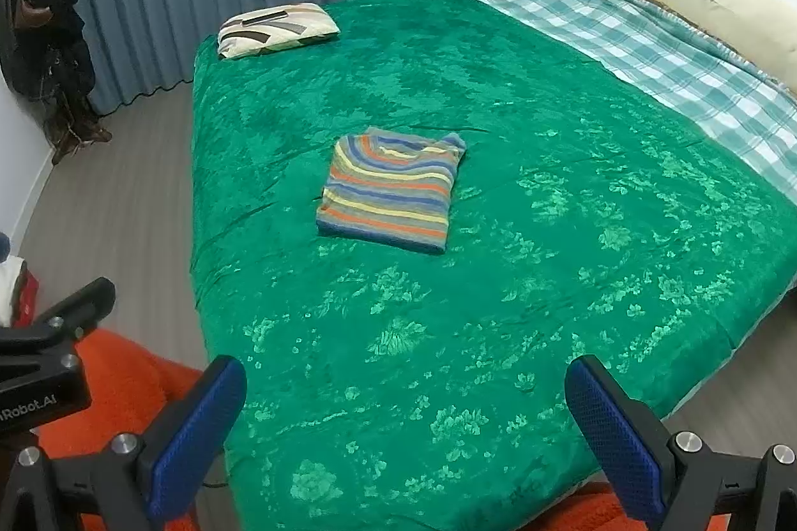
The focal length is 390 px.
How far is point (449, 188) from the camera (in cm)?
61.0
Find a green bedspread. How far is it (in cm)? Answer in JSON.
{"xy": [494, 306], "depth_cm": 47.6}
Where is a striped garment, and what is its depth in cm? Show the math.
Pixel: (393, 191)
Edges: (328, 173), (452, 195)
Size in pixels = √((452 - 328)² + (195 - 173)²) = 126 px
Physical size ≈ 20.7 cm
Distance from the camera = focal length × physical size / size in pixels = 390 × 20.7 / 126 = 64.1 cm
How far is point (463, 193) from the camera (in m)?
0.625
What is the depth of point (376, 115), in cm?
79.7
